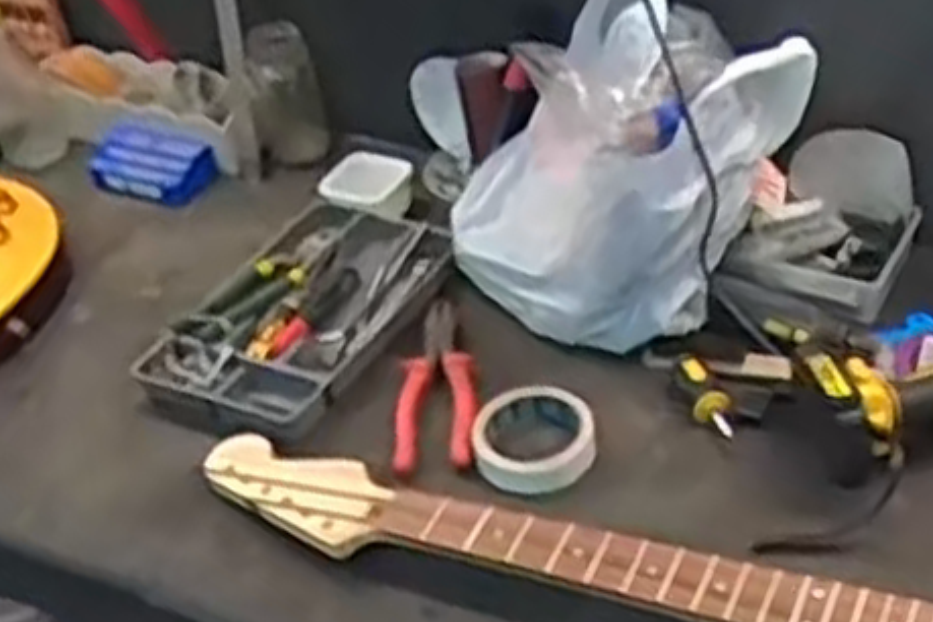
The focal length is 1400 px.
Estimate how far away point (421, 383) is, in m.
1.131
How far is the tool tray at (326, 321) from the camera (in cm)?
122.7
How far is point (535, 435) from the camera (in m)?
1.076
